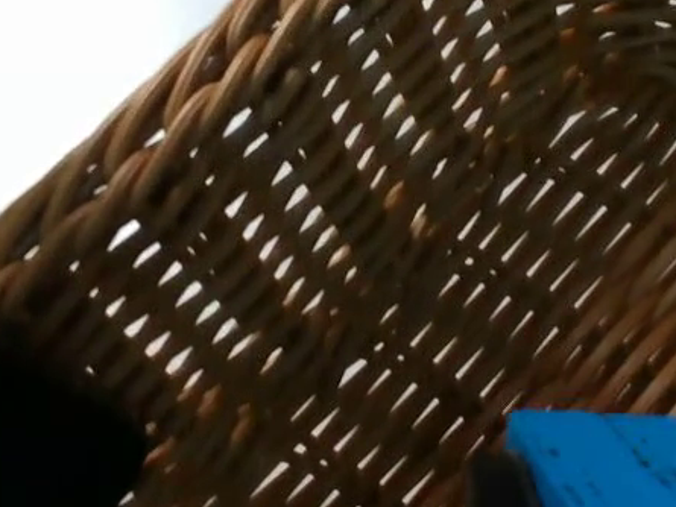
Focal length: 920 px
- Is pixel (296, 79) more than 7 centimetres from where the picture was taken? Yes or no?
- Yes
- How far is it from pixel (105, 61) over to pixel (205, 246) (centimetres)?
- About 25 centimetres
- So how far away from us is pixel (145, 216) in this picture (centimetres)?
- About 15 centimetres
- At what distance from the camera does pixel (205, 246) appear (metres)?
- About 0.17 metres
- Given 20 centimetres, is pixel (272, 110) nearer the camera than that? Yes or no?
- Yes
